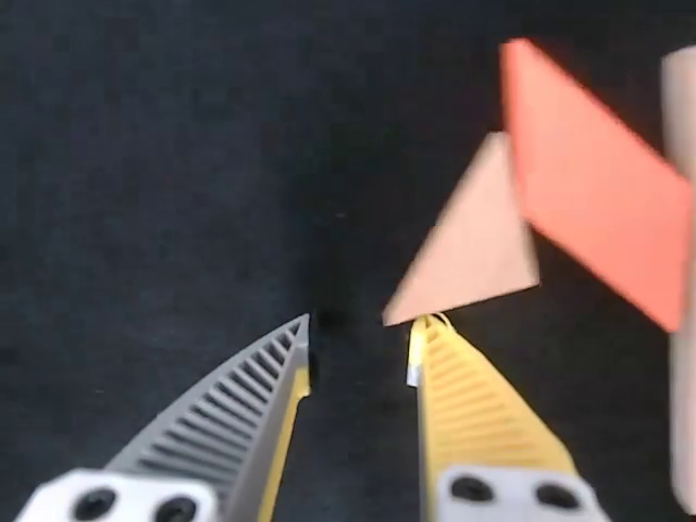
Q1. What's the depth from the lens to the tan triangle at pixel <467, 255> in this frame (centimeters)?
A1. From the lens, the tan triangle at pixel <467, 255> is about 11.3 centimeters away.

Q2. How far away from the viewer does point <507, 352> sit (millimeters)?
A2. Point <507, 352> appears at a camera distance of 122 millimeters.

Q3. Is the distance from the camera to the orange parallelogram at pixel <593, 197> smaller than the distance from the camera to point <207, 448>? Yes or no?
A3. no

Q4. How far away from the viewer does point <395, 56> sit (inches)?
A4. The depth of point <395, 56> is 3.8 inches.

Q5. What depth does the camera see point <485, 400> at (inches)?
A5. Point <485, 400> sits 3.7 inches from the camera.

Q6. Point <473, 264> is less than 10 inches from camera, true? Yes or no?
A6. yes

